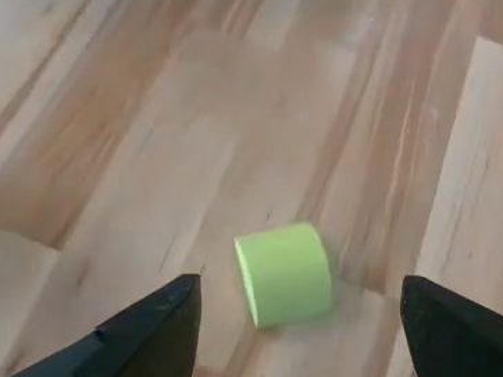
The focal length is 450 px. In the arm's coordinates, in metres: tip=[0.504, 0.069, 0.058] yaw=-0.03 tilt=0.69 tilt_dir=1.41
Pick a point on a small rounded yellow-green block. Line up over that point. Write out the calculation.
Small rounded yellow-green block: pixel (282, 274)
Where the gripper would land: (280, 324)
Offset right in the image ≈ -0.001 m
Offset up in the image ≈ 0.017 m
Image right, in the arm's axes = (cos(yaw), sin(yaw)) = (cos(-0.03), sin(-0.03)) = (1.000, -0.030)
Image up, in the arm's axes = (-sin(yaw), cos(yaw)) = (0.030, 1.000)
Move = offset right × image right + offset up × image up = -0.001 × (1.000, -0.030) + 0.017 × (0.030, 1.000) = (0.000, 0.017) m
Goal = tip + move = (0.504, 0.069) + (0.000, 0.017) = (0.504, 0.086) m
Length of the move = √(0.000² + 0.017²) = 0.017 m
Already lined up (within 0.02 m)? 0.017 < 0.02, so yes
